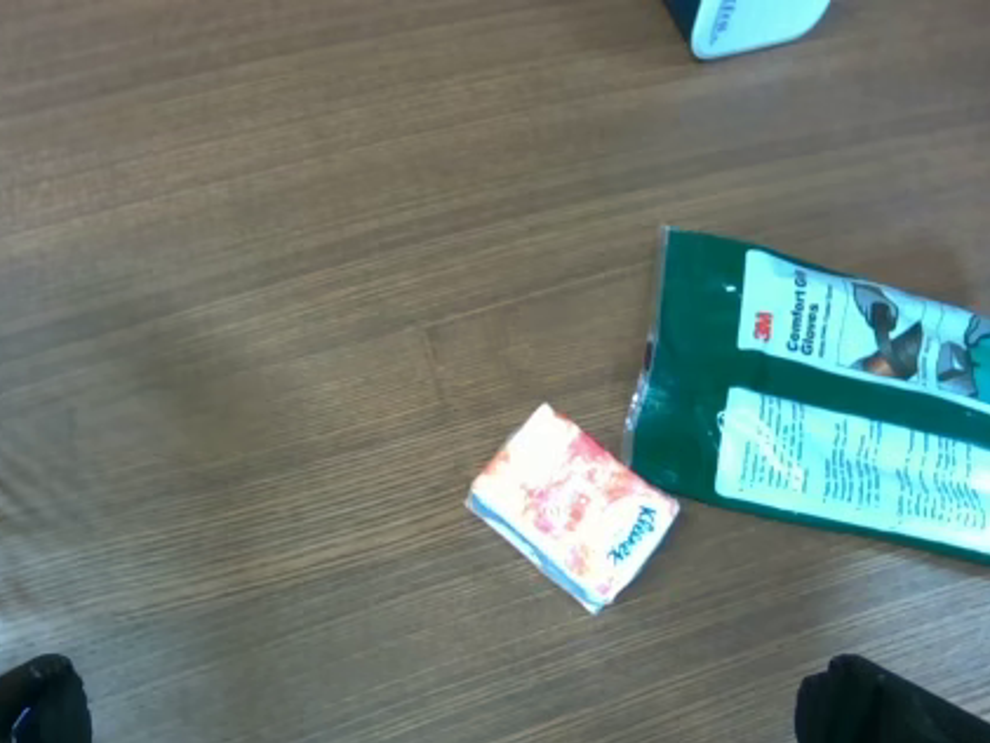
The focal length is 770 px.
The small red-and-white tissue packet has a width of 0.073 metres.
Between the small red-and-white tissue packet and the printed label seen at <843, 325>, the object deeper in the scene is the printed label.
